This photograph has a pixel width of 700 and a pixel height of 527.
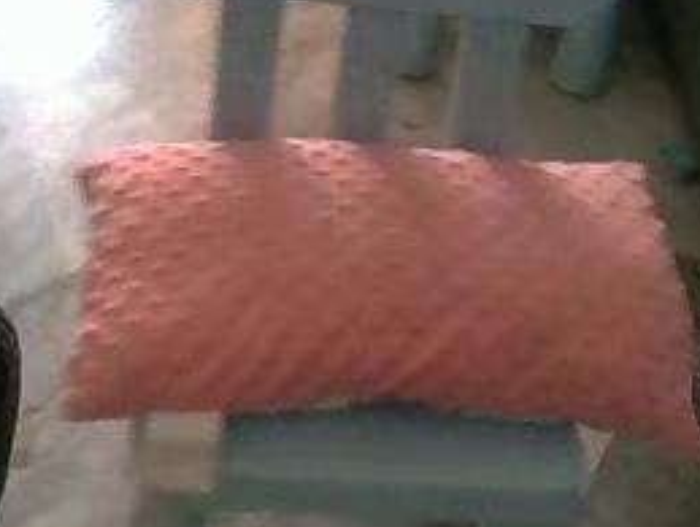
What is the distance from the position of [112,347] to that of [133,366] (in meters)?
0.019

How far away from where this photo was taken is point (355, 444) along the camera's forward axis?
717 millimetres

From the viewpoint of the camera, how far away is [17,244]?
1233mm

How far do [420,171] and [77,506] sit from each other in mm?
461

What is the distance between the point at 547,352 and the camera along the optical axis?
713 millimetres

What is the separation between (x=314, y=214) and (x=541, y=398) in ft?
0.634

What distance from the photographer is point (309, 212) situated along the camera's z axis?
2.465ft

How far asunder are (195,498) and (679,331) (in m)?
0.344

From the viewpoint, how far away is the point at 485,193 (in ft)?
2.603

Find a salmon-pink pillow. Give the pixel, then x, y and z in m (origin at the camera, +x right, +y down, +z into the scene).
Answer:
(382, 287), at (0.020, 0.015, 0.712)

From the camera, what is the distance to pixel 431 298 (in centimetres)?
71.2

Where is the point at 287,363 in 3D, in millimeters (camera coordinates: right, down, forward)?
(-39, 62, 689)

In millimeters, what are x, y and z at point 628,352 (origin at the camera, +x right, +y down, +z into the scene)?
(182, 58, 732)

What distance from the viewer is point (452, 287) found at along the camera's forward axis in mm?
719

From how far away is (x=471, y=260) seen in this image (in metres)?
0.734
